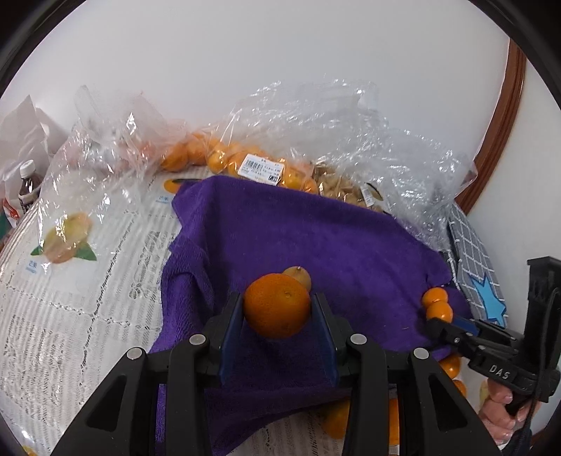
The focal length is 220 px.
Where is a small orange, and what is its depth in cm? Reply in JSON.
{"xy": [275, 301], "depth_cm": 10.8}
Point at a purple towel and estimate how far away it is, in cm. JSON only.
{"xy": [242, 230], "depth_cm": 21.5}
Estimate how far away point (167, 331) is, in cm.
10.3
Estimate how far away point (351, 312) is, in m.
0.184
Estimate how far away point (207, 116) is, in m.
0.316
